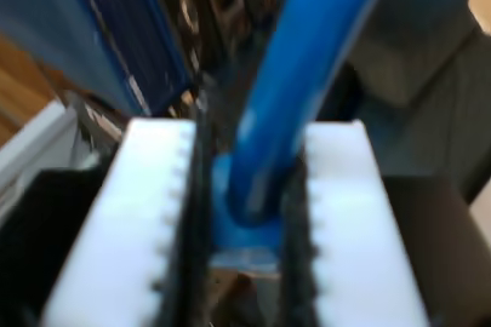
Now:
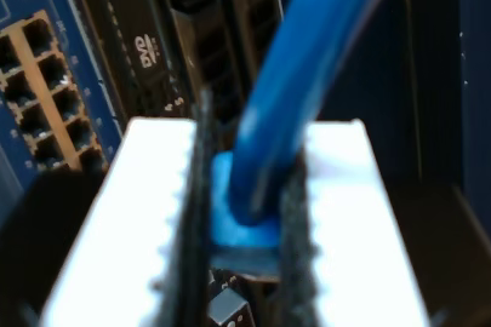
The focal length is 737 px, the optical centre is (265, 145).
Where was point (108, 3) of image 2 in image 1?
out of view
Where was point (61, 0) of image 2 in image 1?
out of view
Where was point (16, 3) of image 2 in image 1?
out of view
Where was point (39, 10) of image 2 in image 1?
out of view
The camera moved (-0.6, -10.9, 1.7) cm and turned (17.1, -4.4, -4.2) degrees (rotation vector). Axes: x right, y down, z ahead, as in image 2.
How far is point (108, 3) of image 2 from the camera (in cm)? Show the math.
Same point in image 1: out of view, so can't triangulate
Depth by eye ≈ 26.6 cm
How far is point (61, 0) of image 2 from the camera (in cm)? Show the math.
Same point in image 1: out of view, so can't triangulate
Depth by eye ≈ 26.1 cm
